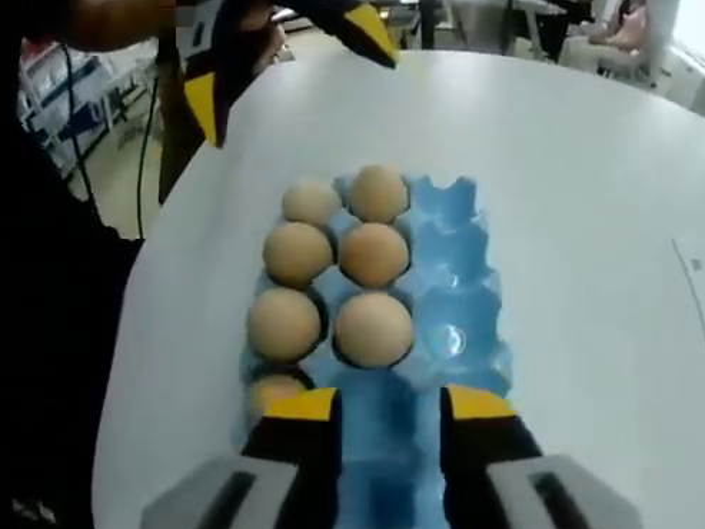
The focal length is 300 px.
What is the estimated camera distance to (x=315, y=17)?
14.9cm

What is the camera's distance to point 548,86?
0.34 meters

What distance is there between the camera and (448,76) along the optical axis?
37.7 cm

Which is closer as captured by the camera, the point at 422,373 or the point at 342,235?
the point at 422,373

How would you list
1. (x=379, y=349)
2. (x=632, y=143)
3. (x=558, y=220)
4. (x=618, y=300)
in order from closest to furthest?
1. (x=379, y=349)
2. (x=618, y=300)
3. (x=558, y=220)
4. (x=632, y=143)

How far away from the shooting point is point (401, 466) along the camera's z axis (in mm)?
120

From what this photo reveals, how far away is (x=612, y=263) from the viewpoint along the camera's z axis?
0.18 metres

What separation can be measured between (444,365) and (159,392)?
0.690ft

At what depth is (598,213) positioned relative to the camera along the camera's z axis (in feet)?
0.67

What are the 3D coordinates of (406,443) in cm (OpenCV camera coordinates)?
(2.3, 8.7, 12.4)

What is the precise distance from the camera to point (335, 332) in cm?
15.1

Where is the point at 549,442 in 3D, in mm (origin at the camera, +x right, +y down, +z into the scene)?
(112, 110, 127)

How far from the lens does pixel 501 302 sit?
0.490ft

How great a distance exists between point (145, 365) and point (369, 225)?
21.8 centimetres

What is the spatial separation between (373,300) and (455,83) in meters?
0.38

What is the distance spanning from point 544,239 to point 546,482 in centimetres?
20.8

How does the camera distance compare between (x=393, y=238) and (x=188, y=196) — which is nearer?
(x=393, y=238)

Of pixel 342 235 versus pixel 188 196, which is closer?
pixel 342 235

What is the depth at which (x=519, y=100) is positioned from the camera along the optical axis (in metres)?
0.32

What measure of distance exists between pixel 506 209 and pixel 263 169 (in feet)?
0.80

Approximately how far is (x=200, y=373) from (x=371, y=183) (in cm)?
18.3

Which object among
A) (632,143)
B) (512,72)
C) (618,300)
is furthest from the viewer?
(512,72)

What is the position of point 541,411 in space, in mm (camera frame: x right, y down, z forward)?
(109, 91, 139)
